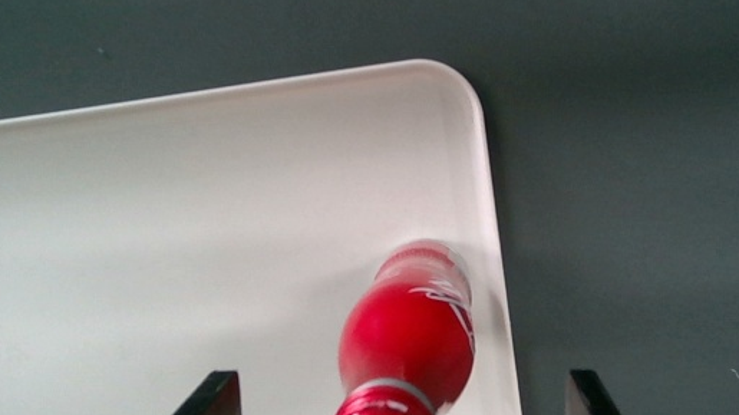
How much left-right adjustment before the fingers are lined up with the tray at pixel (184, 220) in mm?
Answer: left by 135
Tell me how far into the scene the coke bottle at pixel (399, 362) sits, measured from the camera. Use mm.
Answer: 170
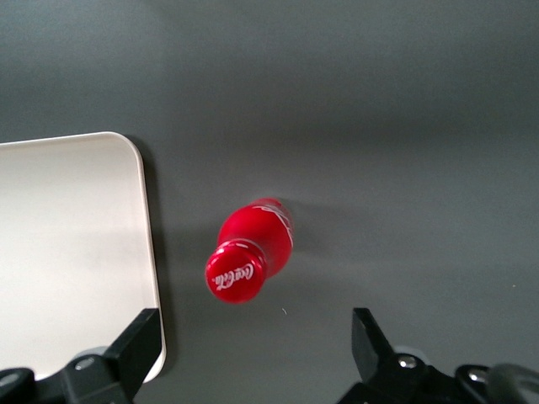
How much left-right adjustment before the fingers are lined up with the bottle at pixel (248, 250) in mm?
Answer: left by 2
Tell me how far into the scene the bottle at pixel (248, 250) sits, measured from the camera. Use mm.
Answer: 152
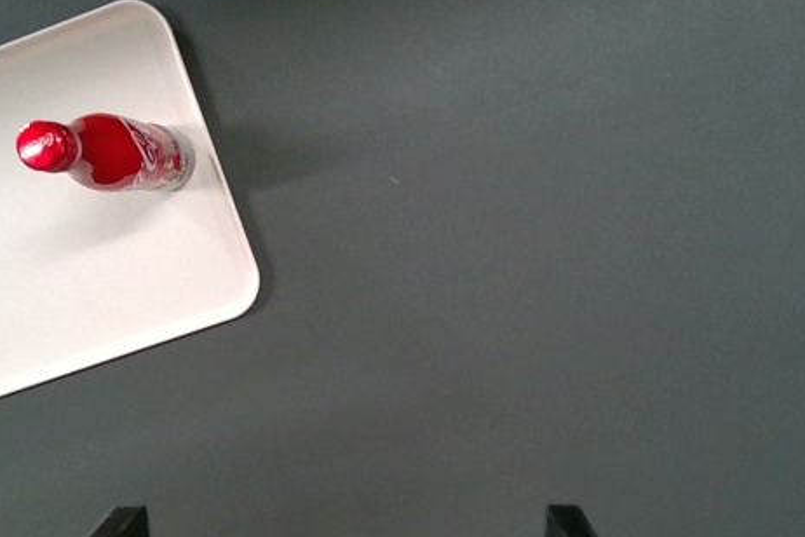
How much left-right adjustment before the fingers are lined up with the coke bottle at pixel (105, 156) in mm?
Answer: left by 160
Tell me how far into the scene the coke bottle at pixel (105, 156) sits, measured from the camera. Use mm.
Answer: 406
